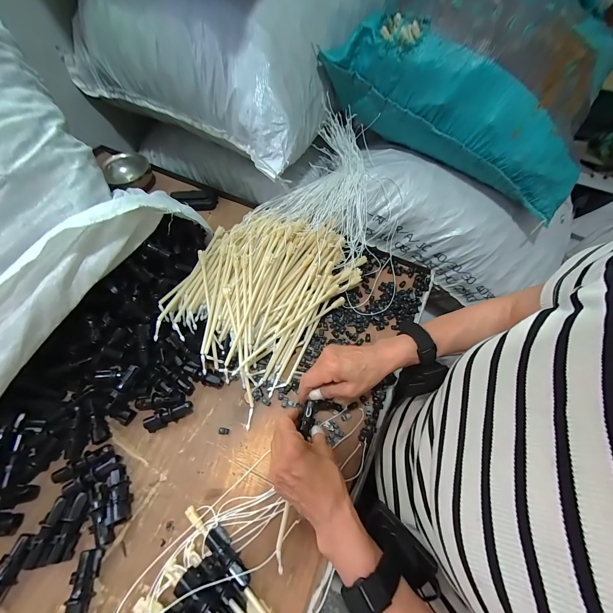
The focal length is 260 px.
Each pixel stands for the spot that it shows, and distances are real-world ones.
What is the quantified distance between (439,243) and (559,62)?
12.08 inches

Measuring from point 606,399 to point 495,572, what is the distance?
12.6 cm

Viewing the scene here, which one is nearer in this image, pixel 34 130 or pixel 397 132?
pixel 34 130

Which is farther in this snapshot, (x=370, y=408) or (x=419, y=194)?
(x=419, y=194)

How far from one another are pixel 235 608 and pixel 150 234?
1.697 ft

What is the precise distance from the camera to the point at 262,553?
0.32m

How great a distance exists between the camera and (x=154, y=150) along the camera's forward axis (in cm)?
72.7

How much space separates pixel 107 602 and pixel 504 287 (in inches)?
32.70

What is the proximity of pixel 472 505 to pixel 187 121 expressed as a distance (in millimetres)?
716

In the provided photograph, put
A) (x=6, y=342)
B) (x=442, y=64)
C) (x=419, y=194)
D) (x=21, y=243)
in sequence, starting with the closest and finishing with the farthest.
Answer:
(x=6, y=342), (x=21, y=243), (x=442, y=64), (x=419, y=194)

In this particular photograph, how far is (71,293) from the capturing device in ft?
1.18

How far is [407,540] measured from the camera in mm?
269

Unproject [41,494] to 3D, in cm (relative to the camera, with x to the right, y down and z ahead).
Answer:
(-34.8, 24.7, 34.7)

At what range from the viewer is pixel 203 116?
1.617 ft

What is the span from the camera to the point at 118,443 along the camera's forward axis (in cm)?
38.0

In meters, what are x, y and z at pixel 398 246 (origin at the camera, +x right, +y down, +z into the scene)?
(0.206, -0.134, 0.590)

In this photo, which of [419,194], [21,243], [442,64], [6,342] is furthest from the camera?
[419,194]

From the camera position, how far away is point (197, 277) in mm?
447

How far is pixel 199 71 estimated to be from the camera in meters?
0.44

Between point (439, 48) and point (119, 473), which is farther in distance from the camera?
point (439, 48)

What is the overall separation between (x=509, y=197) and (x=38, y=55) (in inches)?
41.37

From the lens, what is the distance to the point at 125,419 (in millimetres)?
385

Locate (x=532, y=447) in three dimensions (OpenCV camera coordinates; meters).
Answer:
(0.145, 0.091, 0.170)
